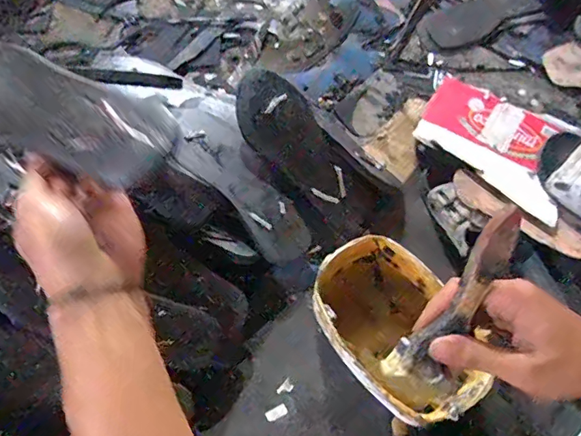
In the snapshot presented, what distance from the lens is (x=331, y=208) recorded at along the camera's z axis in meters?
0.61

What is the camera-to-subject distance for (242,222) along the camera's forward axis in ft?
1.88

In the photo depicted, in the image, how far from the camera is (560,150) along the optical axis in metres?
0.69

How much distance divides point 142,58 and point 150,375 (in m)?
0.62

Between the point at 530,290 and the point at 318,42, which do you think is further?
the point at 318,42

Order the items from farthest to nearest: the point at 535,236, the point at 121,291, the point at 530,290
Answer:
the point at 535,236
the point at 530,290
the point at 121,291

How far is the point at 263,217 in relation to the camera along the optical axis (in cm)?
58.4

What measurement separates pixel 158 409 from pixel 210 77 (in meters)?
0.60

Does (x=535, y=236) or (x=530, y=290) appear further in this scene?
(x=535, y=236)

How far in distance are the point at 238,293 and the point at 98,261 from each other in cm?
28.1

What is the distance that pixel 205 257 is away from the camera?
55.2 centimetres

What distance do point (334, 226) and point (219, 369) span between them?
0.742 feet

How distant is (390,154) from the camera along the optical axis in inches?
26.74

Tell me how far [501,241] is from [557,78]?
599 millimetres

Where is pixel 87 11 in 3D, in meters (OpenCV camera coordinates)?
(-0.353, -0.359, 0.831)

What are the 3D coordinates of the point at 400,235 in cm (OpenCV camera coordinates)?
(14.5, 2.3, 61.2)

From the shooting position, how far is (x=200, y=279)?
546mm

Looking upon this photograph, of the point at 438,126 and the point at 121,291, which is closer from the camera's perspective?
the point at 121,291

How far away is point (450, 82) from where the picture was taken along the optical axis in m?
0.74

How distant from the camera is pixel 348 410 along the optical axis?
1.749 ft

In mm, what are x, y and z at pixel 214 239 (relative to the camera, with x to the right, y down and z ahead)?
(-90, 26, 558)

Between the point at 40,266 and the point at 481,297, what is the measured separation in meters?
0.29

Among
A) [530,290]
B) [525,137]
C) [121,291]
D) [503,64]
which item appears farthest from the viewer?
[503,64]
